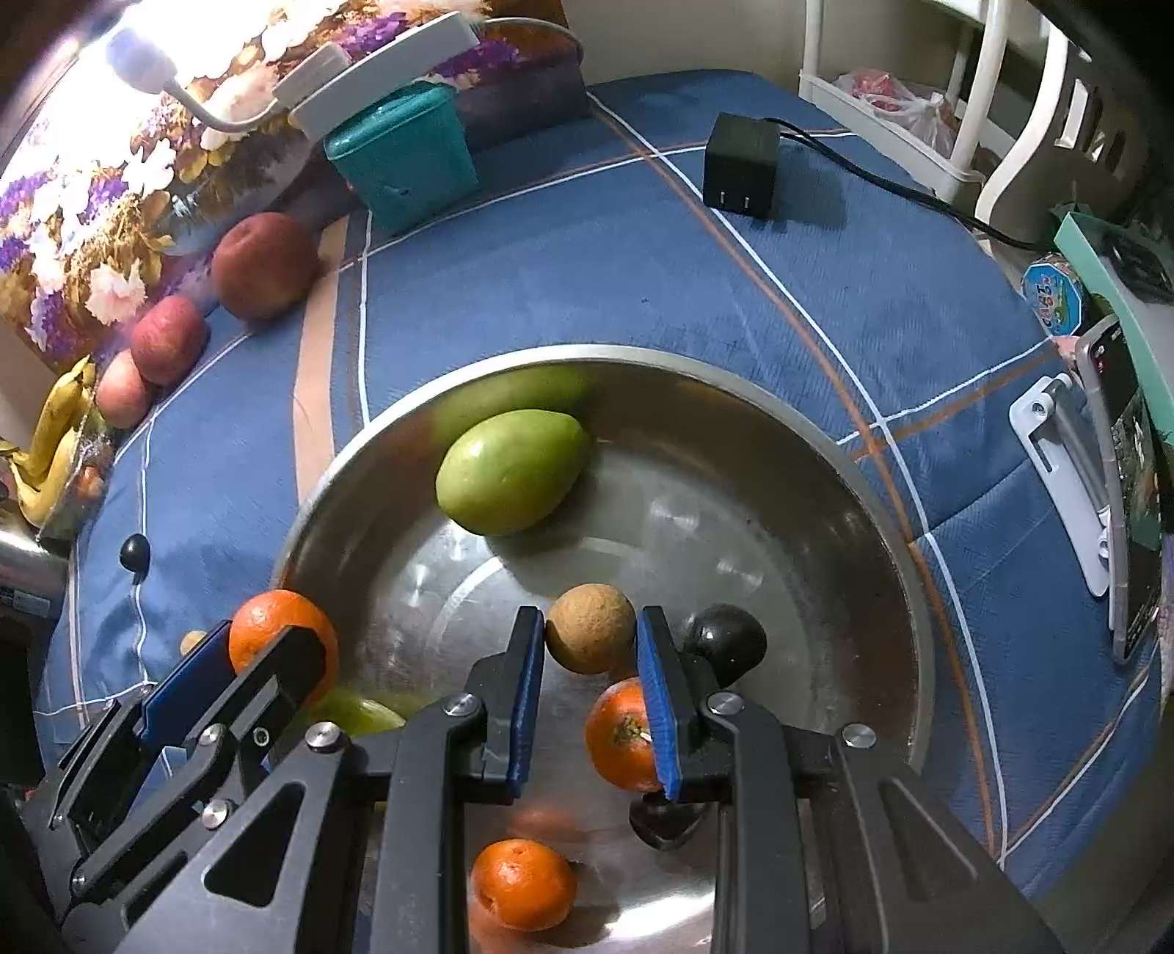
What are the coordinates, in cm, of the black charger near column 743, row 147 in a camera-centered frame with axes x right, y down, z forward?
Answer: (8.2, -18.4, 16.7)
